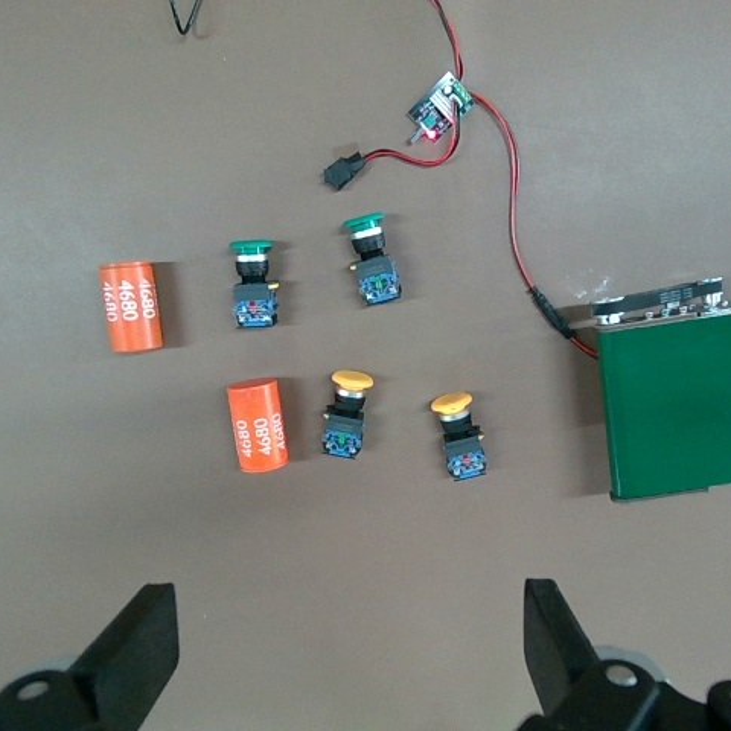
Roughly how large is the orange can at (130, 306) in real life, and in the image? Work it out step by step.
True size ≈ 7.8 cm
Endpoints: (125, 263), (136, 350)
Size in the image = √((136 − 125)² + (350 − 263)²) = 88 px
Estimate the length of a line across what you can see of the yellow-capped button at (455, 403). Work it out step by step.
True size ≈ 3.7 cm
Endpoints: (431, 403), (471, 403)
Size in the image = 471 − 431 = 40 px
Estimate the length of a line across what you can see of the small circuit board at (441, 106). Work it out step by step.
True size ≈ 6.2 cm
Endpoints: (411, 137), (463, 85)
Size in the image = √((463 − 411)² + (137 − 85)²) = 74 px
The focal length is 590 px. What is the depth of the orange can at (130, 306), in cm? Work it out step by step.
Distance from the camera = focal length × true size ÷ size in the image = 590 × 7.8 ÷ 88 = 52.3 cm
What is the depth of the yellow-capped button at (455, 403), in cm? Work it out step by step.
Distance from the camera = focal length × true size ÷ size in the image = 590 × 3.7 ÷ 40 = 54.6 cm
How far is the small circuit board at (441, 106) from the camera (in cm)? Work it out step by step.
Distance from the camera = focal length × true size ÷ size in the image = 590 × 6.2 ÷ 74 = 49.4 cm
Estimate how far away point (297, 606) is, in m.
0.618
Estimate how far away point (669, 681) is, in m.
0.624
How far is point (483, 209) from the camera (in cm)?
54.2
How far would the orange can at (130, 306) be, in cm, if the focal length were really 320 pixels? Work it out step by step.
Distance from the camera = focal length × true size ÷ size in the image = 320 × 7.8 ÷ 88 = 28.4 cm
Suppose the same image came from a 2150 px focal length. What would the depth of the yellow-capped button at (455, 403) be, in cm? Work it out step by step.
Distance from the camera = focal length × true size ÷ size in the image = 2150 × 3.7 ÷ 40 = 198.9 cm
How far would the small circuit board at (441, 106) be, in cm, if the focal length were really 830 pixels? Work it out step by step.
Distance from the camera = focal length × true size ÷ size in the image = 830 × 6.2 ÷ 74 = 69.5 cm
